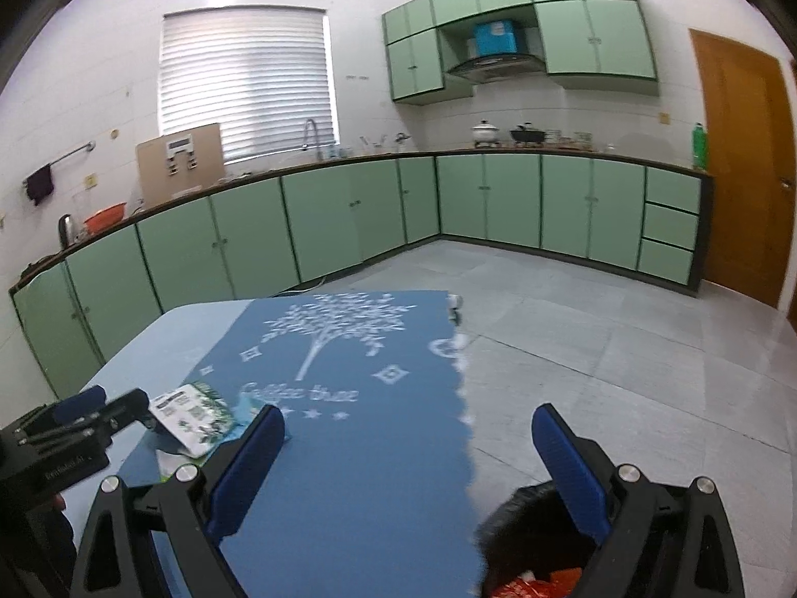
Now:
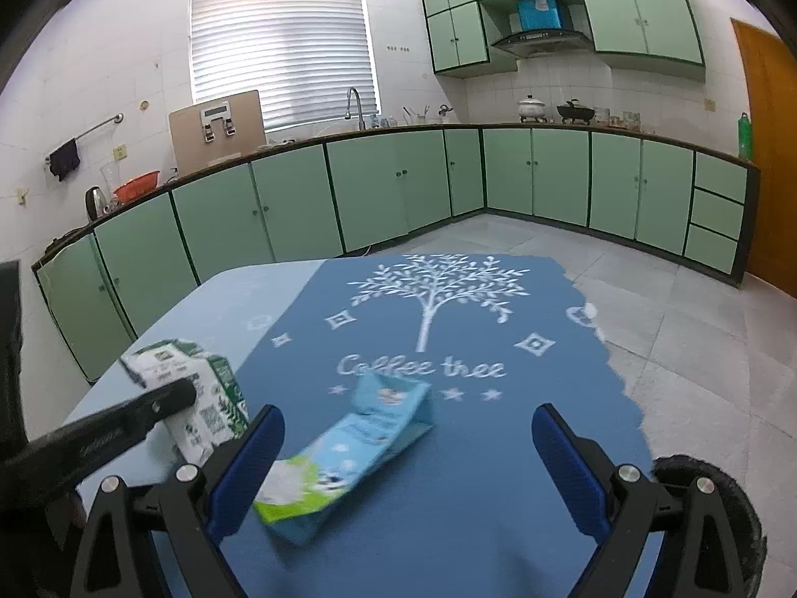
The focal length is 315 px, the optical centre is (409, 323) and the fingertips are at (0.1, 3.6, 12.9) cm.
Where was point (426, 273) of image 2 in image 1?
[327, 312]
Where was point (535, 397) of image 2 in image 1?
[377, 419]
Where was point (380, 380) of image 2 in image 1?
[251, 402]
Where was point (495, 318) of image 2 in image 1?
[366, 352]
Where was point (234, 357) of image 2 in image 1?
[170, 385]
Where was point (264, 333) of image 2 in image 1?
[195, 365]
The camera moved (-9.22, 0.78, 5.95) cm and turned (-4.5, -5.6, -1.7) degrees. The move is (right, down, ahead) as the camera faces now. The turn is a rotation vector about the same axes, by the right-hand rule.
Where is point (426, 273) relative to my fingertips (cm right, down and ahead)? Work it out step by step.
In image 1: (327, 312)
Lens distortion: small
Corrected for the turn = (327, 312) rotated by (4.5, 5.6, 1.7) degrees = (359, 286)
Disparity in x = 359 - 426 = -67 px
Pixels from centre = 359 - 409 = -50 px
Depth = (focal length · move right - pixels from centre · move ahead) / disparity = (315 · (-9.22) - (-50) · 5.95) / (-67) = (-2904.3 - (-297.5)) / (-67) = -2606.8 / (-67) = 38.9 cm
Right of the camera = (x - centre x) · depth / focal length = (426 - 409) · 38.9 / 315 = 2.1 cm
Down from the camera = (y - centre y) · depth / focal length = (273 - 323) · 38.9 / 315 = -6.2 cm
Offset = (right, down, depth) - fingertips = (2.1, -6.2, 38.9) - (0.1, 3.6, 12.9) = (2.0, -9.8, 26.0) cm
If I closed now, would that point be between the fingertips? no
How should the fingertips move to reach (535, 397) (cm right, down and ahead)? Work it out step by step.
In image 1: (377, 419)
Lens distortion: too large to triangulate
Estimated depth ≈ 19.9 cm
Right of the camera ≈ 8.7 cm
Down from the camera ≈ 5.1 cm
Offset = (right, down, depth) - fingertips = (8.7, 5.1, 19.9) - (0.1, 3.6, 12.9) = (8.6, 1.5, 7.0) cm
If I closed now, would that point be between the fingertips? no
